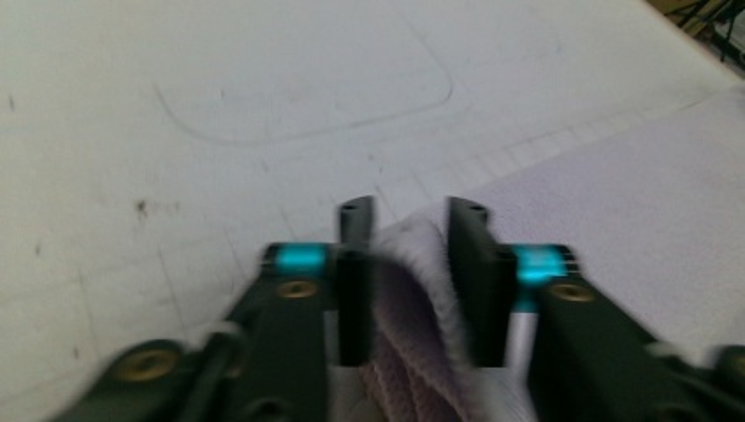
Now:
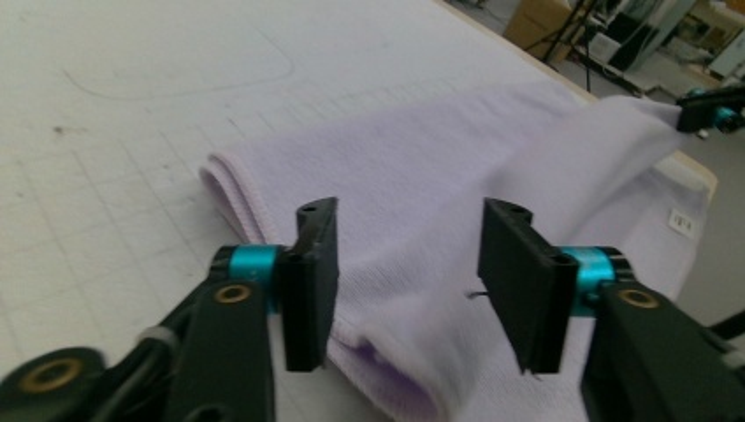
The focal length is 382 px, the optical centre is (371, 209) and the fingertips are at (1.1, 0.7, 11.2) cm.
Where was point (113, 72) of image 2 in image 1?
[220, 92]
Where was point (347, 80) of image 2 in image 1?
[520, 109]
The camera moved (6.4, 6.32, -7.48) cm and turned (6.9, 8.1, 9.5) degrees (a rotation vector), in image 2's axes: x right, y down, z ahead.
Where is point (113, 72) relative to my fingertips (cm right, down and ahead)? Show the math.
In image 1: (220, 92)
Lens distortion: small
Without the rotation = (220, 92) rotated by (-6.9, -8.1, -9.5) degrees = (144, 166)
Shift in y = 166 - 72 = 94 px
Pixels from centre = 166 - 209 = -43 px
Depth = (focal length * move down - pixels from centre * move ahead) / shift = (382 * 6.32 - (-43) * (-7.48)) / 94 = (2414.24 - 321.64) / 94 = 2092.6 / 94 = 22.3 cm
Right of the camera ~ -15.3 cm
Down from the camera ~ -8.0 cm
Offset = (right, down, depth) - fingertips = (-15.3, -8.0, 22.3) - (1.1, 0.7, 11.2) = (-16.4, -8.7, 11.1) cm
Between the fingers? no
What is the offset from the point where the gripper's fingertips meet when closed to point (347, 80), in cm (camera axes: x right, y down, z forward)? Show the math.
In image 1: (520, 109)
Lens distortion: small
Without the rotation = (520, 109) rotated by (-6.9, -8.1, -9.5) degrees = (444, 143)
Shift in x = 444 - 347 = 97 px
Pixels from centre = 444 - 371 = 73 px
Depth = (focal length * move right - pixels from centre * move ahead) / shift = (382 * 6.4 - 73 * (-7.48)) / 97 = (2444.8 - (-546.04)) / 97 = 2990.84 / 97 = 30.8 cm
Right of the camera = (x - centre x) * depth / focal length = (347 - 371) * 30.8 / 382 = -1.9 cm
Down from the camera = (y - centre y) * depth / focal length = (80 - 209) * 30.8 / 382 = -10.4 cm
Offset = (right, down, depth) - fingertips = (-1.9, -10.4, 30.8) - (1.1, 0.7, 11.2) = (-3.0, -11.1, 19.6) cm
Between the fingers? no
